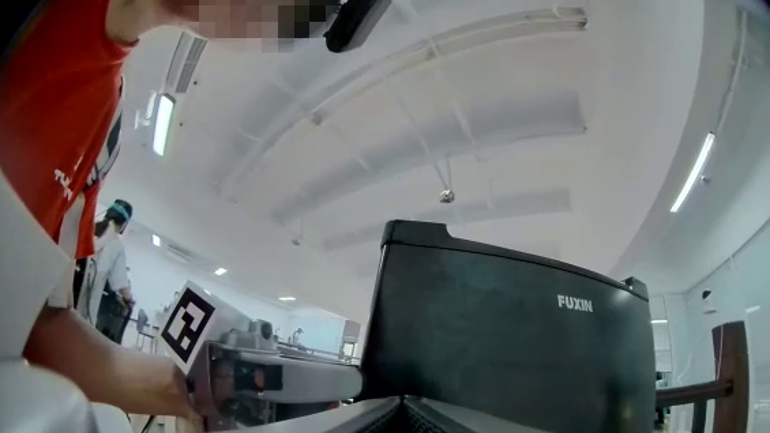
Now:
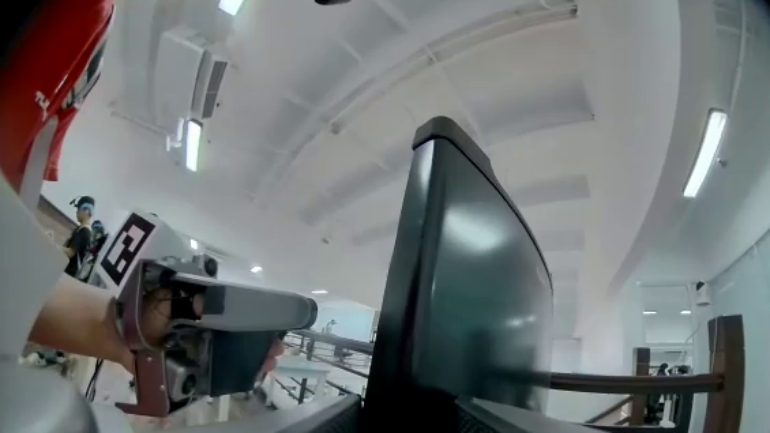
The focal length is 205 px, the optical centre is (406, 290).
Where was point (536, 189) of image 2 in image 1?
[518, 199]
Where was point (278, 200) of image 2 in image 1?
[249, 196]
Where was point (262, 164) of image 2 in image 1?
[234, 153]
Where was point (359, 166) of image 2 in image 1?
[339, 164]
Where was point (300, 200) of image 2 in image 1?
[272, 197]
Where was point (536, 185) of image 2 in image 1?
[520, 195]
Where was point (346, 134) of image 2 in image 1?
[329, 125]
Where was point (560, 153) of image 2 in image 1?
[547, 164]
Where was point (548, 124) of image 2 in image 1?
[540, 134]
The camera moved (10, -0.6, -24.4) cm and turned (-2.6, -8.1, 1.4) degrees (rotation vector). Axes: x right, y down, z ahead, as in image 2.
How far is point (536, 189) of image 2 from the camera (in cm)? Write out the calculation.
Same point in image 1: (518, 199)
Lens distortion: too large to triangulate
Depth by eye ≈ 303.1 cm
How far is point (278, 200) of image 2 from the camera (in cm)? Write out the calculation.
Same point in image 1: (249, 196)
Lens distortion: too large to triangulate
Depth by eye ≈ 404.5 cm
